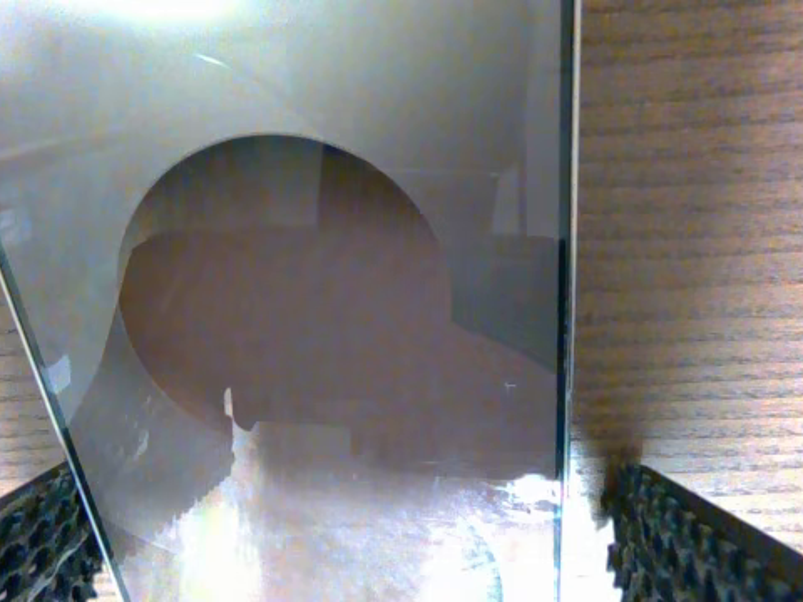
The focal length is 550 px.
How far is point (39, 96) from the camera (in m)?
0.07
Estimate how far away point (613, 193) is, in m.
0.08
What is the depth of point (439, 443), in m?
0.09
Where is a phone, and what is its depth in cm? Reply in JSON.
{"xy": [268, 173], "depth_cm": 7.6}
